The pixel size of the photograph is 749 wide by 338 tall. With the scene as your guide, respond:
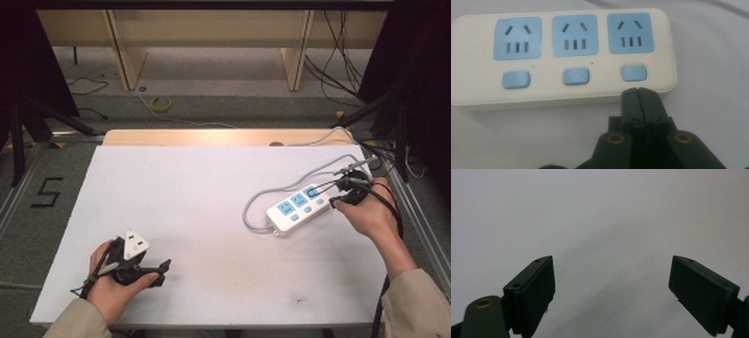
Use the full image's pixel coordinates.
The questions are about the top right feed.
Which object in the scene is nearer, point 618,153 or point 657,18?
point 618,153

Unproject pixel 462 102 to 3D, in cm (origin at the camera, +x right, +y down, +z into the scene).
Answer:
(-9.3, 1.2, 14.9)

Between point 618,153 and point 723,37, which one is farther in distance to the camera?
point 723,37

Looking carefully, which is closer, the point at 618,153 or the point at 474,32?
the point at 618,153

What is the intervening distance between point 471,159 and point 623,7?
18.1 centimetres

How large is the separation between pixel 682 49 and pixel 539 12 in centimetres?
12.5

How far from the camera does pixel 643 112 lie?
8.9 cm

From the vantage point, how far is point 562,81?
0.149 meters

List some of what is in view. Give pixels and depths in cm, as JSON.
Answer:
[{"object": "end switch", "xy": [634, 73], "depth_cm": 14.9}]

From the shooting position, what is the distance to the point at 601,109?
0.565 ft

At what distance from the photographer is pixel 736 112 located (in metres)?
0.168

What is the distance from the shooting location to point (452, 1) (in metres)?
0.204

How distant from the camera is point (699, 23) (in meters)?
0.191

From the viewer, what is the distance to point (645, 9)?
0.536ft

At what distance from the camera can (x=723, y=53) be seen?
0.182 metres

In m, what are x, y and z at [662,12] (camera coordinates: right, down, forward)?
(0.050, -0.057, 0.162)

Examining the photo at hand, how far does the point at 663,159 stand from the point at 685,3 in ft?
0.569

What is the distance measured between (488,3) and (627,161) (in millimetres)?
204
